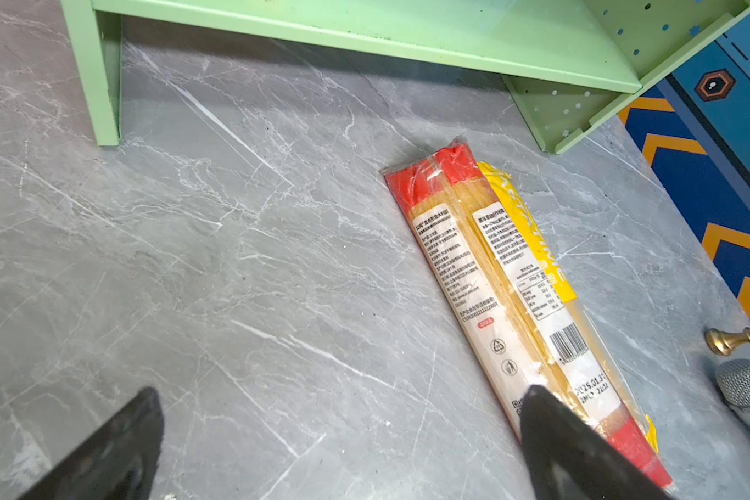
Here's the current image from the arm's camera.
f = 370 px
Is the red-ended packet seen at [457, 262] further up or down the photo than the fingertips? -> up
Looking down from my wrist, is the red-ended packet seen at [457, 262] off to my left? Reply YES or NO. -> NO
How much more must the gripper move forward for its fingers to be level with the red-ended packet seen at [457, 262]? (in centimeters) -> 19.1 cm
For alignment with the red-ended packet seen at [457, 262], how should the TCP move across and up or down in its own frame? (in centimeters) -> 9.9 cm to the right, 9.7 cm down
